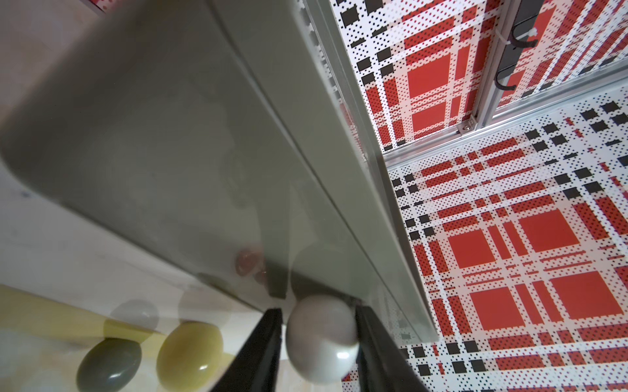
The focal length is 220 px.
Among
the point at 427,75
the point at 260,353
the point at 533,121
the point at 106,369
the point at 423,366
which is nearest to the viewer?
the point at 260,353

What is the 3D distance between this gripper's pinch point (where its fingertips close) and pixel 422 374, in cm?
52.7

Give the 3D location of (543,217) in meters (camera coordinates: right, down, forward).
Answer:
(0.467, 0.045, 0.454)

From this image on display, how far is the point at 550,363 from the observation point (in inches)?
15.47

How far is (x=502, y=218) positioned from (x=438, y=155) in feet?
0.633

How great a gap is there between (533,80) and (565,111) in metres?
0.123

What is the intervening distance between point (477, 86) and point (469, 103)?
0.046 m

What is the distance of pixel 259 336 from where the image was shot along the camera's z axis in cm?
7.4

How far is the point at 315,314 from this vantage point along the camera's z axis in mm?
80

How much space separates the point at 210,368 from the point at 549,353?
58.6cm

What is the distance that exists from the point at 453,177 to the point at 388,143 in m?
0.176

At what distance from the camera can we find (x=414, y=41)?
347 millimetres

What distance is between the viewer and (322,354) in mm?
75

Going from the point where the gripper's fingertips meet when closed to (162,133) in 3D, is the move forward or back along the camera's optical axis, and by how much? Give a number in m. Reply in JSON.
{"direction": "back", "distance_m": 0.056}

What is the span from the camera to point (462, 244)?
0.499m

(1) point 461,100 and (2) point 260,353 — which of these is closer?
(2) point 260,353

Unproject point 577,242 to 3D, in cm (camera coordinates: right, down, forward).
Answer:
(50.0, 8.8, 42.3)

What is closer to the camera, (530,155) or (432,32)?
(432,32)

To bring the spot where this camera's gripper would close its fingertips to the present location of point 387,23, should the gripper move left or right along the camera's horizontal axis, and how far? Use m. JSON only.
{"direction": "right", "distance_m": 0.102}

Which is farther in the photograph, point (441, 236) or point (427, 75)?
point (441, 236)

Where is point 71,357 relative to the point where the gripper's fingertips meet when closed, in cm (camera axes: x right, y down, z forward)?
(-15.6, 4.7, 4.4)

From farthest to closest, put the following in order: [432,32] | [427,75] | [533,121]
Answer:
1. [533,121]
2. [427,75]
3. [432,32]

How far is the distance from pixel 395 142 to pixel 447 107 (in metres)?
0.131

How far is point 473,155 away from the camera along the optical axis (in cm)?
54.1

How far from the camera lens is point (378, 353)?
0.218 ft

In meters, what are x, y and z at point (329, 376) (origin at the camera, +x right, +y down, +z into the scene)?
(0.004, 0.059, 0.076)

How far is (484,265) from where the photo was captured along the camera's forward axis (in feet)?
1.545
